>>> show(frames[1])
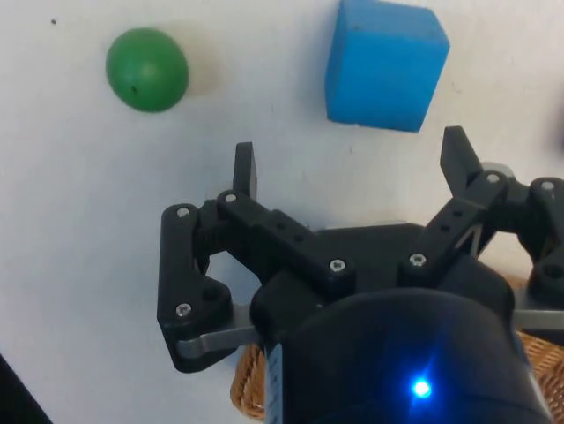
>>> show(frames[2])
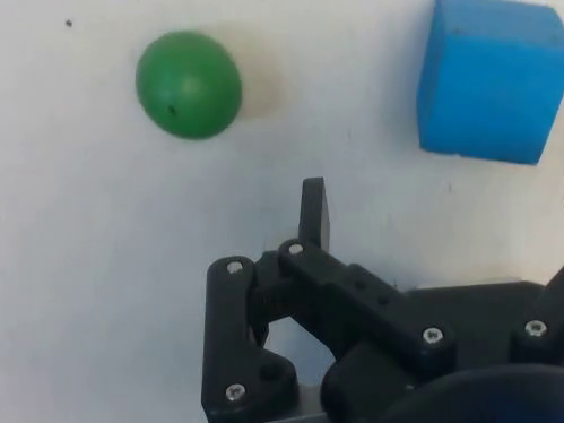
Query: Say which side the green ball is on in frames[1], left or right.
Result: Left.
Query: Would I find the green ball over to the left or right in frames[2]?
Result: Left.
